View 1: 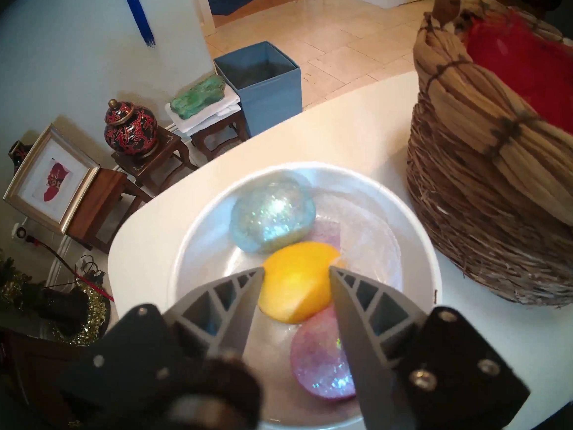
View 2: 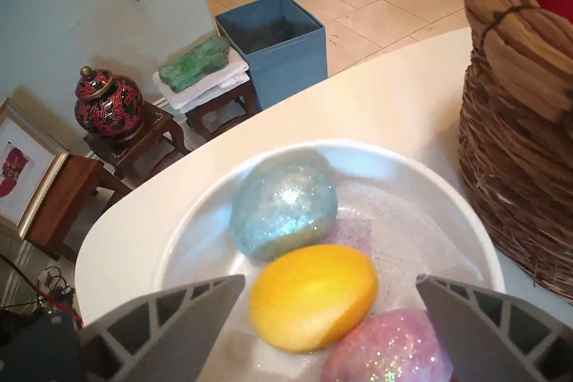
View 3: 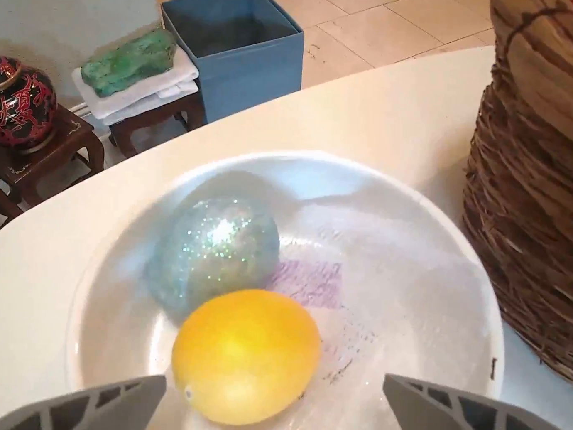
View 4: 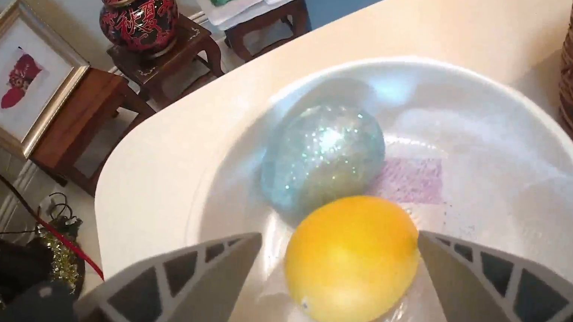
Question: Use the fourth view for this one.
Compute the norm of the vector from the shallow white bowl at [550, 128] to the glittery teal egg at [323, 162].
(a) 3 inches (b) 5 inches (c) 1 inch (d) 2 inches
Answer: (a)

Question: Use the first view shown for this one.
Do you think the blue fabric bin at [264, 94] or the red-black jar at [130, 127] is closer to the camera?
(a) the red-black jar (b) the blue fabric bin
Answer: (a)

